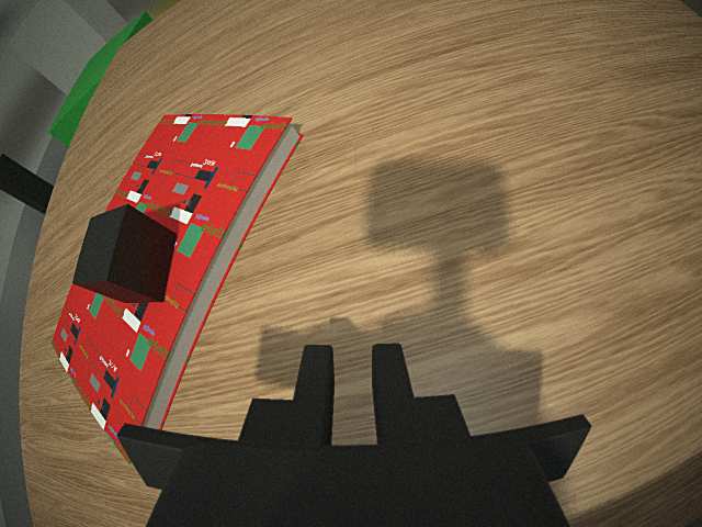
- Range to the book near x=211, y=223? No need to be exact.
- 17 cm.
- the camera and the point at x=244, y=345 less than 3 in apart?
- No.
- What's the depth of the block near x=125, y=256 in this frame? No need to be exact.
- 14 cm.
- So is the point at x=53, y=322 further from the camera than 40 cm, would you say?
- No.
